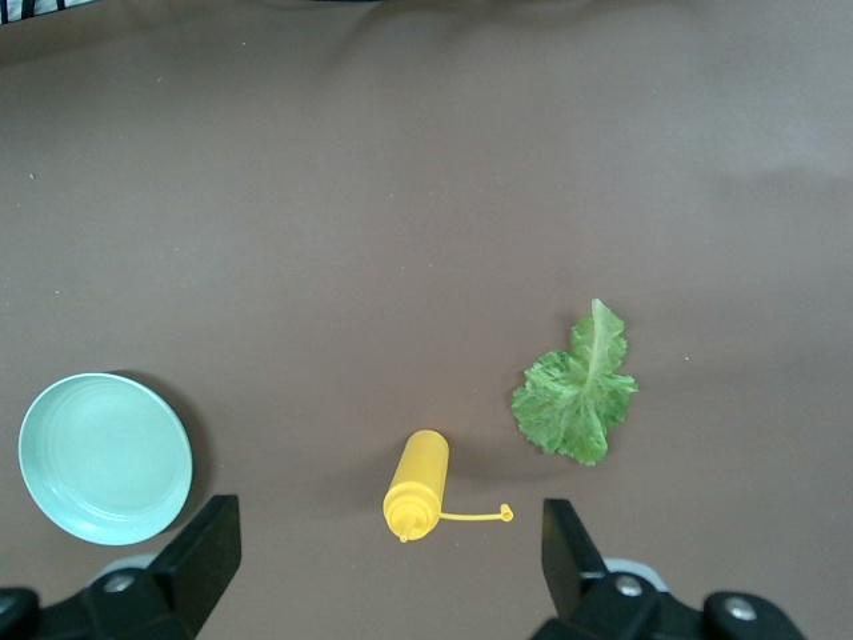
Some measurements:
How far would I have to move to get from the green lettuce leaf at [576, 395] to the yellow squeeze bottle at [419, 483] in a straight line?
19.4 centimeters
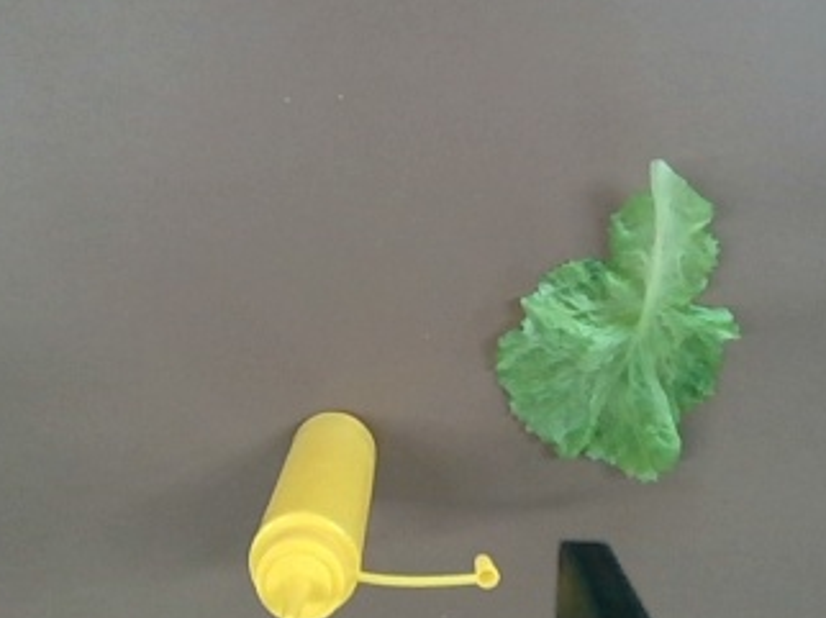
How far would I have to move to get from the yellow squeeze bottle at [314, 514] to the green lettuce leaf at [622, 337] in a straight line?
19.5 centimeters
